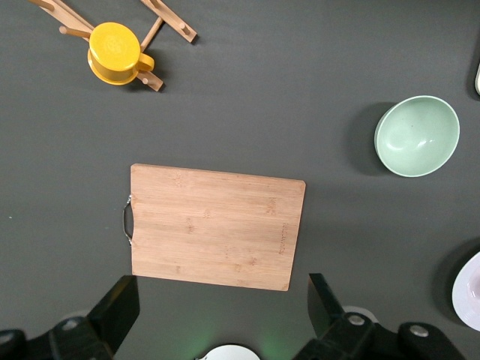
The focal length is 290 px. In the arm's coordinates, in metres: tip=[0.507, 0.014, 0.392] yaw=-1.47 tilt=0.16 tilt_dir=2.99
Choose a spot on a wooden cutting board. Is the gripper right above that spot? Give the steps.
Wooden cutting board: pixel (208, 226)
Spot straight below the gripper: (245, 164)
Error right in the picture ≈ -0.075 m
Error up in the picture ≈ -0.123 m
Picture right, in the arm's axes = (cos(yaw), sin(yaw)) = (cos(-1.47), sin(-1.47)) = (0.101, -0.995)
Picture up, in the arm's axes = (-sin(yaw), cos(yaw)) = (0.995, 0.101)
Move = error right · picture right + error up · picture up = -0.075 · (0.101, -0.995) + (-0.123) · (0.995, 0.101) = (-0.130, 0.062) m
Target = tip + move = (0.507, 0.014) + (-0.130, 0.062) = (0.377, 0.076) m
Length of the move = √((-0.130)² + 0.062²) = 0.144 m
Lined up (within 0.02 m)? 0.144 ≥ 0.02, so no
